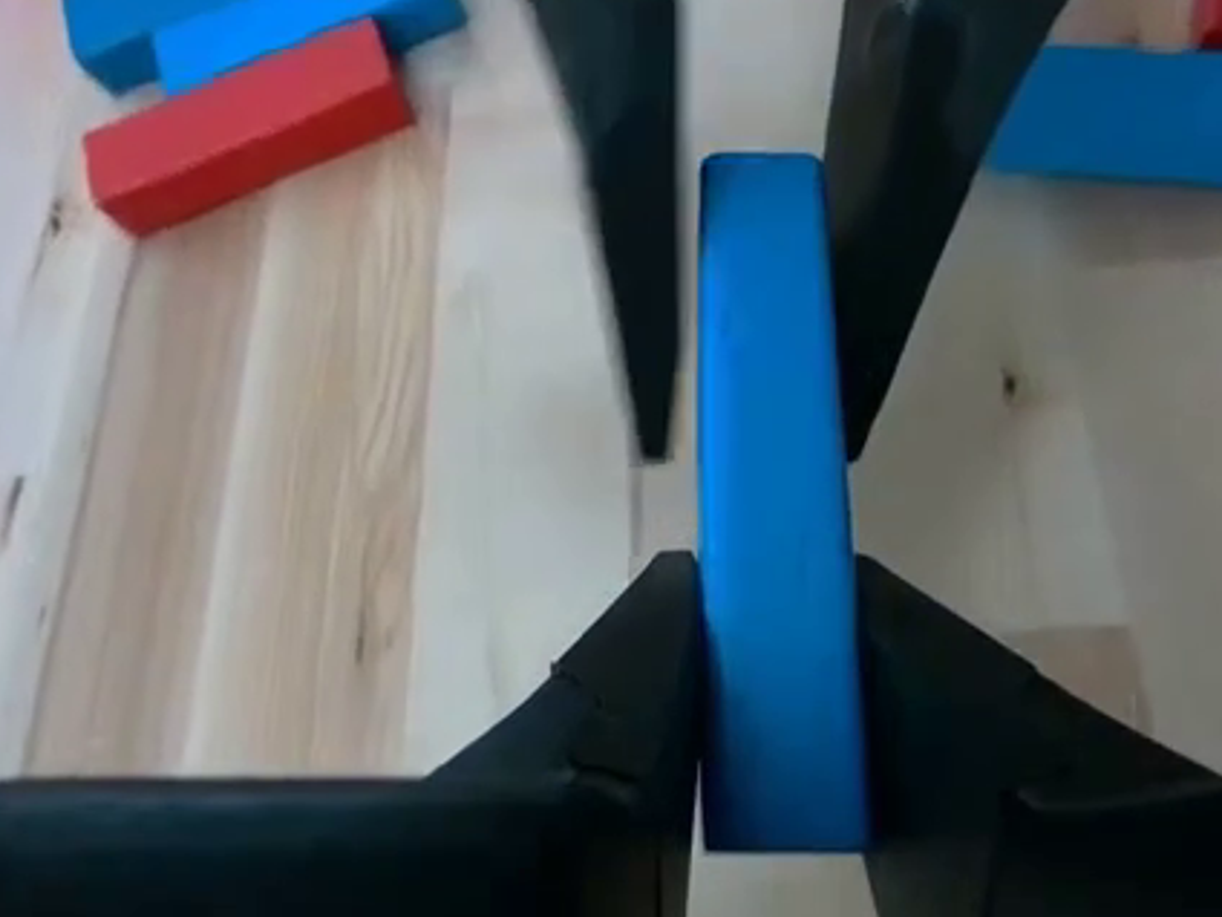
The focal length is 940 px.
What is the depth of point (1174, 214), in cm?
19.7
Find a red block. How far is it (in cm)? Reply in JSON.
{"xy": [191, 154], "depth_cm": 21.7}
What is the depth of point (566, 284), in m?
0.208
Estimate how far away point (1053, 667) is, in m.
0.165
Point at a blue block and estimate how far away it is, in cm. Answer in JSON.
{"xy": [785, 756], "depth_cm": 8.2}
